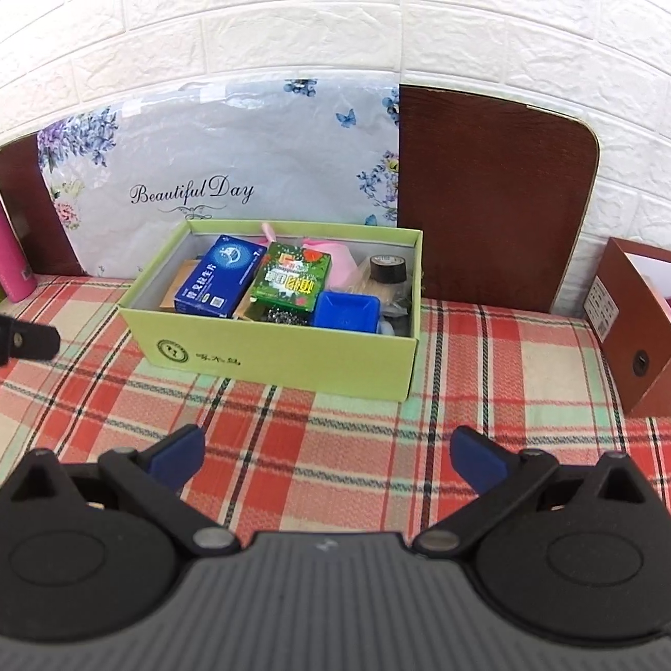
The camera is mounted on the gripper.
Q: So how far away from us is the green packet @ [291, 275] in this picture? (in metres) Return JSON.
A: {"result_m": 0.344}
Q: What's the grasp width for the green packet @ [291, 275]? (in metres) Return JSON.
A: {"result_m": 0.062}
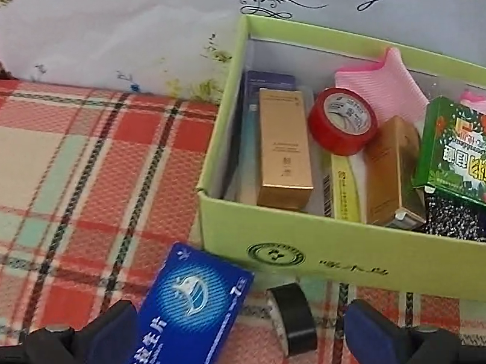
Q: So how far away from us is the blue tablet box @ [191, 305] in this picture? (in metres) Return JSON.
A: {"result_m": 0.268}
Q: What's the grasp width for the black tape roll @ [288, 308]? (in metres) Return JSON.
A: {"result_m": 0.024}
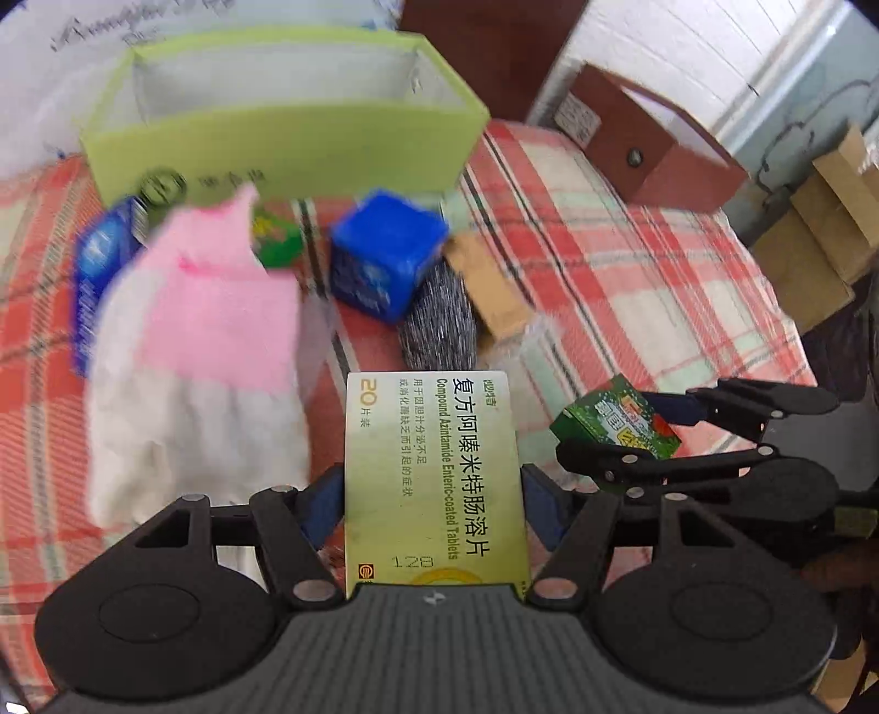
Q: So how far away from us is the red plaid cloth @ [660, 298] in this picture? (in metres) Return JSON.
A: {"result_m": 0.370}
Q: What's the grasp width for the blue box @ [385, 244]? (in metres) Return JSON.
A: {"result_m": 0.056}
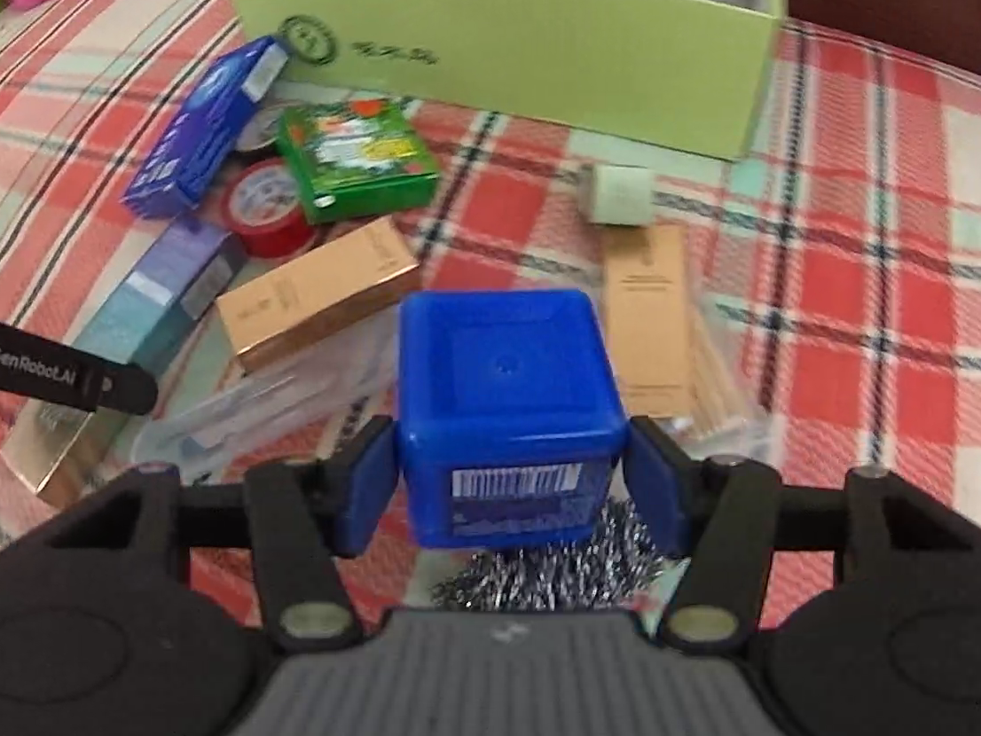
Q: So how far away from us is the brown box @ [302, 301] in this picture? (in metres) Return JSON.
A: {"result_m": 0.249}
